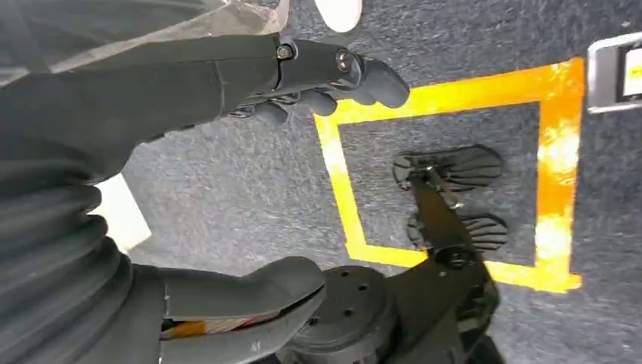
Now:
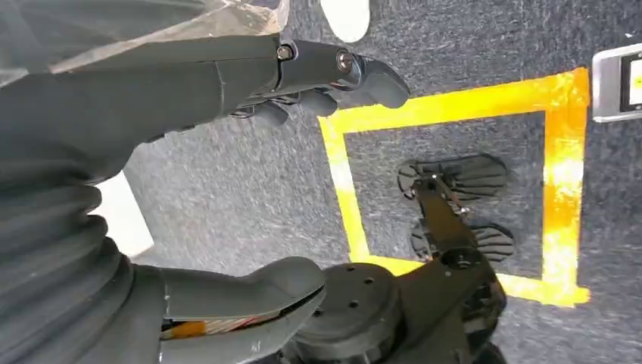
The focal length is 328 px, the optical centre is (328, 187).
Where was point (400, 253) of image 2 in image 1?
[396, 242]
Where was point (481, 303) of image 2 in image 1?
[475, 303]
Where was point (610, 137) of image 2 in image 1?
[605, 128]
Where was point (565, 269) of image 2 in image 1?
[557, 257]
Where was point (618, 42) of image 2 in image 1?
[614, 32]
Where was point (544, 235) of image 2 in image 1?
[538, 224]
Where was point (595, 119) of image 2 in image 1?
[590, 110]
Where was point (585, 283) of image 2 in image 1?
[577, 270]
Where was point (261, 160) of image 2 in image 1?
[255, 151]
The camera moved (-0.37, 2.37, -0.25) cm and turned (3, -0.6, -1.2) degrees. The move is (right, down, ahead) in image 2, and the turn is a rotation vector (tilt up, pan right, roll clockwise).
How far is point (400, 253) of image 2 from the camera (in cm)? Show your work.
Same point in image 1: (396, 242)
Lens distortion: small
With the camera's turn undone = (396, 242) rotated by (-3, 0.6, 1.2) degrees = (399, 261)
Disparity in y = 261 - 253 = 8 px, too small to triangulate
Estimated depth ≈ 91.8 cm
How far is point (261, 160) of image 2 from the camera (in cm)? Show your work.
Same point in image 1: (255, 151)
Lens distortion: small
With the camera's turn undone = (255, 151) rotated by (-3, 0.6, 1.2) degrees = (259, 167)
Disparity in y = 167 - 160 = 7 px, too small to triangulate
Estimated depth ≈ 105.4 cm
